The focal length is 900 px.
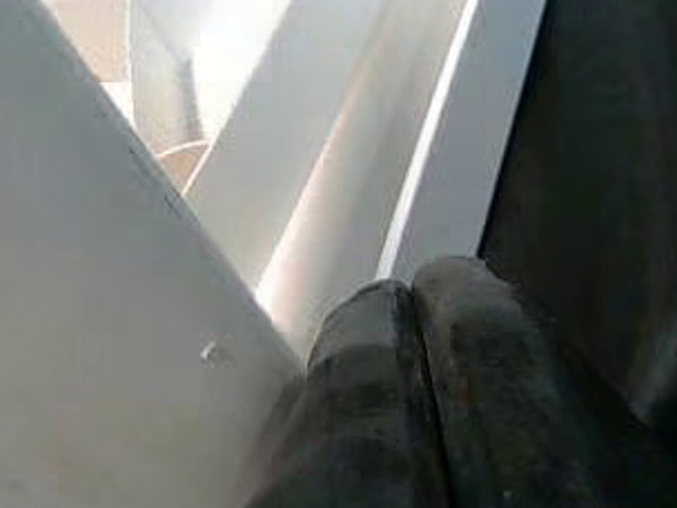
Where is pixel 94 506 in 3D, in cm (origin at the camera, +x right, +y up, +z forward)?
(-2.3, -2.4, 8.9)

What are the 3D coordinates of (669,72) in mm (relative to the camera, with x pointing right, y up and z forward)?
(71, 39, 192)

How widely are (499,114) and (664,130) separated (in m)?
0.03

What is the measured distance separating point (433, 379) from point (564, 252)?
100mm

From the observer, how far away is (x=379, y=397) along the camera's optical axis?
71 millimetres

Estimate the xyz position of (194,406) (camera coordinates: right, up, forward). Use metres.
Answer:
(-0.014, -0.015, 0.089)

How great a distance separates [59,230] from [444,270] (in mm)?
36

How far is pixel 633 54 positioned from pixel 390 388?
152 mm

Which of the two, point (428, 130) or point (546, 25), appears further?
point (546, 25)

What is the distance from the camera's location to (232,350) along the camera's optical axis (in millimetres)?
90

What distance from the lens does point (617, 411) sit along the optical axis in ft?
0.22

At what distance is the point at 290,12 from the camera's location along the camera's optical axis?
0.17 metres

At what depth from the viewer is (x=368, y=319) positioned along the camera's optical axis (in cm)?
8.4

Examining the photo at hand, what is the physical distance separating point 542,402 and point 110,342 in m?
0.04

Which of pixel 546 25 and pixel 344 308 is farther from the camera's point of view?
pixel 546 25

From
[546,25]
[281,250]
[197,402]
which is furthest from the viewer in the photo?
[546,25]

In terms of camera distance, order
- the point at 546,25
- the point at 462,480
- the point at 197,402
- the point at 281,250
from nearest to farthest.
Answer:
the point at 462,480, the point at 197,402, the point at 281,250, the point at 546,25

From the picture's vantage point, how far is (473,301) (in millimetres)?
80

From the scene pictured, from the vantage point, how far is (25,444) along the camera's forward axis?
8.2cm

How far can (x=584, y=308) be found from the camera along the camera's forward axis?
159mm

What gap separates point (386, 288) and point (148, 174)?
0.03m

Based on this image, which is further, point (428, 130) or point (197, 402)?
point (428, 130)

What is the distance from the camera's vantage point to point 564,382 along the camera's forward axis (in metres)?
0.07
